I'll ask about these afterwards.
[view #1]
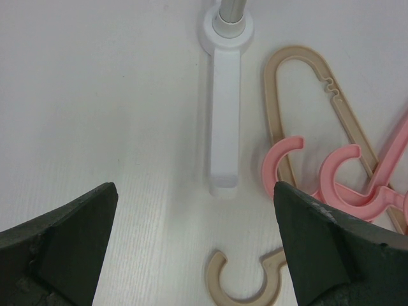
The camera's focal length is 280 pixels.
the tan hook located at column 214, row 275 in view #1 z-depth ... 11.3 inches
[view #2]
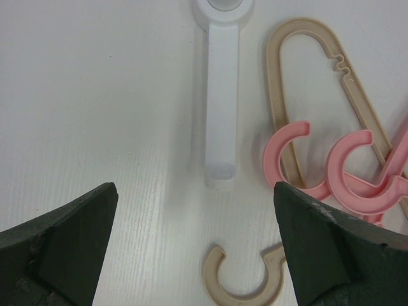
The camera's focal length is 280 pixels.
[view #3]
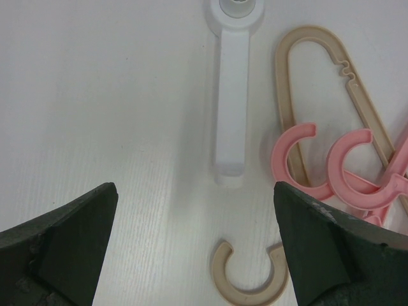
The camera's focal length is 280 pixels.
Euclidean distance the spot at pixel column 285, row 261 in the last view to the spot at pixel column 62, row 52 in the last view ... 12.9 inches
